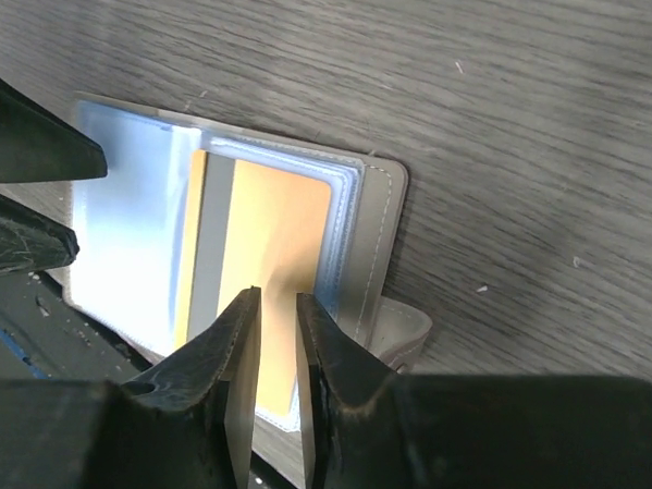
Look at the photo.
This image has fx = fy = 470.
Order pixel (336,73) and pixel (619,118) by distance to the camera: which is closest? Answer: pixel (619,118)
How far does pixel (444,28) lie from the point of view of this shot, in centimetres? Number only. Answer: 12.5
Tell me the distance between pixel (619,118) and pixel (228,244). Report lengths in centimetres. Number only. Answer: 11.7
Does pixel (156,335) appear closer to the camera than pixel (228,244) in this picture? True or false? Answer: False.
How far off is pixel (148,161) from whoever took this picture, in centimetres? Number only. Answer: 17.8
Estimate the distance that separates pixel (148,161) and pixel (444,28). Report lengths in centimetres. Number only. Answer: 11.5
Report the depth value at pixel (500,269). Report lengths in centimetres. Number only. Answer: 12.9
